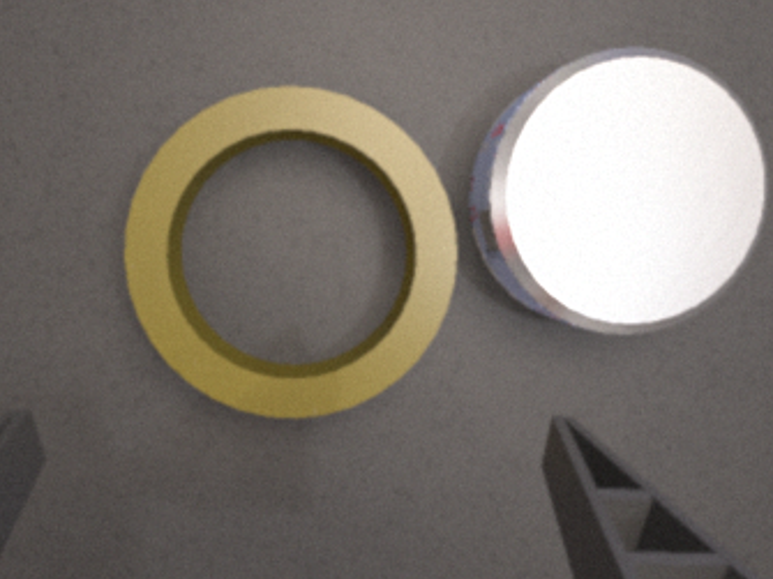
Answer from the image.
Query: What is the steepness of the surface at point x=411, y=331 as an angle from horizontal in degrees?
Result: Approx. 1°.
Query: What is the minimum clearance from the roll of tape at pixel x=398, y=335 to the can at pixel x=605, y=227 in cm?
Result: Approx. 1 centimetre.
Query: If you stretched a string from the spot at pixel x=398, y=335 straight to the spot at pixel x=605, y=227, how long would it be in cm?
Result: Approx. 7 centimetres.
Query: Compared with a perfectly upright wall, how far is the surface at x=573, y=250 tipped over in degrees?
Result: Approx. 90°.
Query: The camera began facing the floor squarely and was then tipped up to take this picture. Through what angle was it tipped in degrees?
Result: Approx. 8°.
